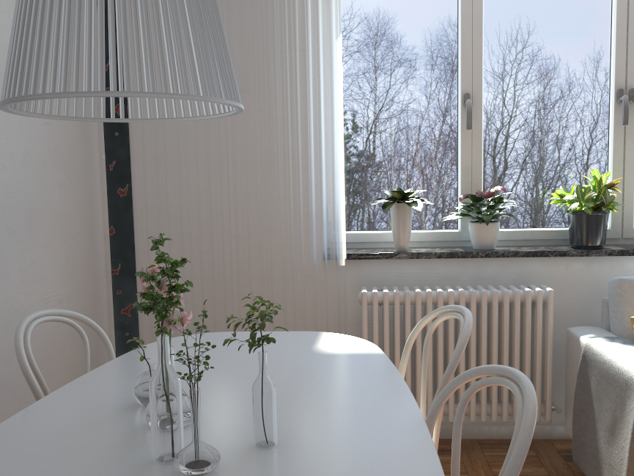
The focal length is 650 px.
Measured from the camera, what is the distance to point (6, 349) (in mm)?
2339

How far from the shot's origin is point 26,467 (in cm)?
118

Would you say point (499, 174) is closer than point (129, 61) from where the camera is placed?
No

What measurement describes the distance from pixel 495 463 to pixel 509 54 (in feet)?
6.52

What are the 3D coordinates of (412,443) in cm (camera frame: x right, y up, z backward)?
(18, -40, -125)

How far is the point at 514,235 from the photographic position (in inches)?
131

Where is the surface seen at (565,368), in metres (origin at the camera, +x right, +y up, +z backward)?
(1.21, -0.64, -3.16)

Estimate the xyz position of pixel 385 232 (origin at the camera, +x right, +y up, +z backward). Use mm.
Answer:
(355, 26, -3377)

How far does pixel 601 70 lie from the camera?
129 inches

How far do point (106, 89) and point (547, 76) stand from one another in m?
2.20

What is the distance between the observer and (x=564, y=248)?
10.4ft

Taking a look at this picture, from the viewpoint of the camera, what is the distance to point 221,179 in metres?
3.10

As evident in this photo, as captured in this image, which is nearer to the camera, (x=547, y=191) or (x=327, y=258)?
(x=327, y=258)

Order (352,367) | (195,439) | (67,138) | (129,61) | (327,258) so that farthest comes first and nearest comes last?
(327,258)
(67,138)
(352,367)
(195,439)
(129,61)

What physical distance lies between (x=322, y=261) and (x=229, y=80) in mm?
2358

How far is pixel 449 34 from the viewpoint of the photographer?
3.31m

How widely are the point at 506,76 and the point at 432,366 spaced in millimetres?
1509

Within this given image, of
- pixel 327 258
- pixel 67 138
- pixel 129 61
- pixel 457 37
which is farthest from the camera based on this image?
pixel 457 37

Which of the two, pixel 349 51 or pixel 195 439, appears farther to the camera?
pixel 349 51

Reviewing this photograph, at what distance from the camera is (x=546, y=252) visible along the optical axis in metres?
3.09

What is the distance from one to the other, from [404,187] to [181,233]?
45.9 inches

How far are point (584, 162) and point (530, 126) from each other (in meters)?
0.33

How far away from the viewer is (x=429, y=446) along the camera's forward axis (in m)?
1.23
